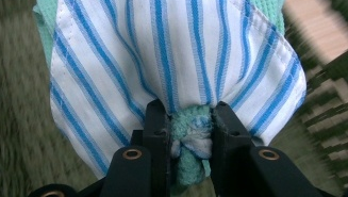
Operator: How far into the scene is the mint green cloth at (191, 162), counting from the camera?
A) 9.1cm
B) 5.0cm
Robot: A
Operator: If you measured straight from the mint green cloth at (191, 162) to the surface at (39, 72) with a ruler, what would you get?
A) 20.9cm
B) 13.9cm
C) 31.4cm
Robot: A
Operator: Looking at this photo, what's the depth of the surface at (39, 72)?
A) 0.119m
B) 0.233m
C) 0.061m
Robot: B
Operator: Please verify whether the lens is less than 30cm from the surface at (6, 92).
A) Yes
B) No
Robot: A
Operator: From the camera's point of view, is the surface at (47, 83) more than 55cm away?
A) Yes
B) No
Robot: B
